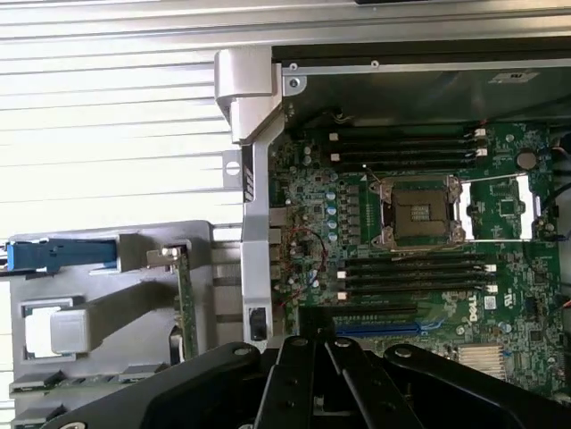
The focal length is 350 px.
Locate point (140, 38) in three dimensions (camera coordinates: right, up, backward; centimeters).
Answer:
(-16.0, 19.9, -38.5)

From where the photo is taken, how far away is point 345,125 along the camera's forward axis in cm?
36.0

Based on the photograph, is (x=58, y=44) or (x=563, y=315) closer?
(x=563, y=315)

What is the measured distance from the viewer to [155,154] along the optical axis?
1.246 ft

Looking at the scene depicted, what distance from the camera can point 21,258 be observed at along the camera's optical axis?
21.8 cm

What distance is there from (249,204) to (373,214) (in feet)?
0.588

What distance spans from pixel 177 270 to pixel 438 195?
26.8cm

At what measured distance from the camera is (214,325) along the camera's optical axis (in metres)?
0.375

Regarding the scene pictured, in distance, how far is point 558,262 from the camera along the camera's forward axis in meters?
0.364

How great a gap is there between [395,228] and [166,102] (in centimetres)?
28.0

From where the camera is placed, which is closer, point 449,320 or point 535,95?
point 535,95

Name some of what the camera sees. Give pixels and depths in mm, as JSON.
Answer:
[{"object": "bare socket", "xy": [417, 214], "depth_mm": 362}]

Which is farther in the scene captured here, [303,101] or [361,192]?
[361,192]

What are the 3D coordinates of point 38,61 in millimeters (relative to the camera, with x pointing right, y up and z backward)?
(-273, 174, -385)

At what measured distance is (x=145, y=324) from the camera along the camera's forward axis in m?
0.366

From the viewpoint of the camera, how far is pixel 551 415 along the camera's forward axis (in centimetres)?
7.5

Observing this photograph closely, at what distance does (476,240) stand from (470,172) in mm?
73

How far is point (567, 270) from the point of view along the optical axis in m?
0.363
